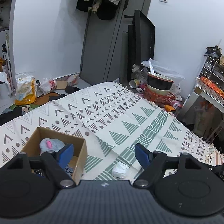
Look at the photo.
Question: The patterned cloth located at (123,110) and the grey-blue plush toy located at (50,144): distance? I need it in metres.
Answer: 0.383 meters.

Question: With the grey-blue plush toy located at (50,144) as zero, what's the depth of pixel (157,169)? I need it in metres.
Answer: -0.240 meters.

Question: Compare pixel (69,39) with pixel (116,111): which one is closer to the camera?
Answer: Pixel (116,111).

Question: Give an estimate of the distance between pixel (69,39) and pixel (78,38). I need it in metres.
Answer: 0.148 meters.

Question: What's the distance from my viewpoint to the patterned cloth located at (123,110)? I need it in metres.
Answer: 0.613 meters.

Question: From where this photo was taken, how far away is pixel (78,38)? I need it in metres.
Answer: 1.408 meters.

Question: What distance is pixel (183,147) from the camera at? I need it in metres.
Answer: 0.490 meters.

